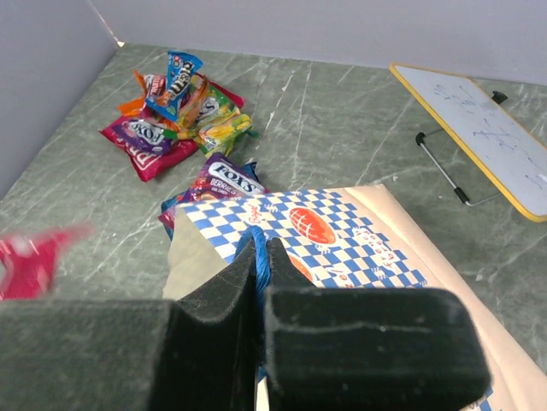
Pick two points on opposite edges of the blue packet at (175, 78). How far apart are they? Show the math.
Physical size ~ 11.9 cm
Opposite edges: (159, 113), (188, 54)
Apparent size = sqrt((188 - 159)**2 + (113 - 54)**2) = 66 px
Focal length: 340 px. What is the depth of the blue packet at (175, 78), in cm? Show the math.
Distance = focal length * physical size / apparent size = 340 * 11.9 / 66 = 61.3 cm
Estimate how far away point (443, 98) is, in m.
0.480
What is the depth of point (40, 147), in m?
0.781
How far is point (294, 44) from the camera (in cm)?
71.9
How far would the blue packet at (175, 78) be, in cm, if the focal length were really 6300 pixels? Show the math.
Distance = focal length * physical size / apparent size = 6300 * 11.9 / 66 = 1135.9 cm
